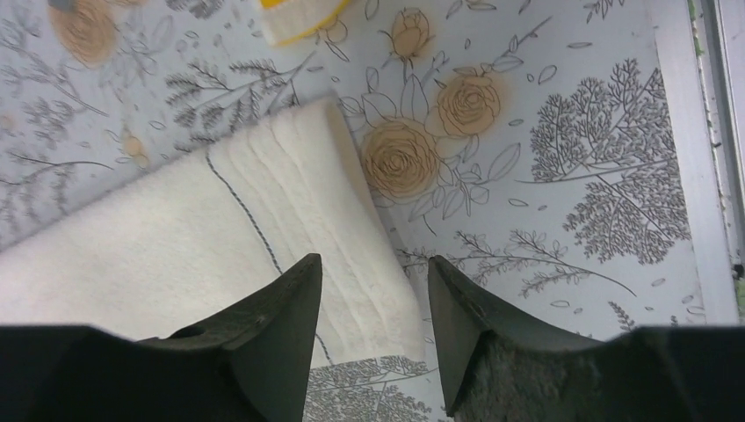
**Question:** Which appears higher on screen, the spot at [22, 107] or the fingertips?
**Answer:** In the frame, the spot at [22, 107] appears higher than the fingertips.

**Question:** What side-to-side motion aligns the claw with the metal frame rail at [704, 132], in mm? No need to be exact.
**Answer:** From here, 134 millimeters to the right.

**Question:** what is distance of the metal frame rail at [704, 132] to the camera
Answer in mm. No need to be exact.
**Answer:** The metal frame rail at [704, 132] sits about 153 millimeters away.

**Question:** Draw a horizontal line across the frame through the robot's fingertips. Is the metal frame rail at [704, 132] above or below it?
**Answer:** The metal frame rail at [704, 132] appears above the robot's fingertips in the frame.

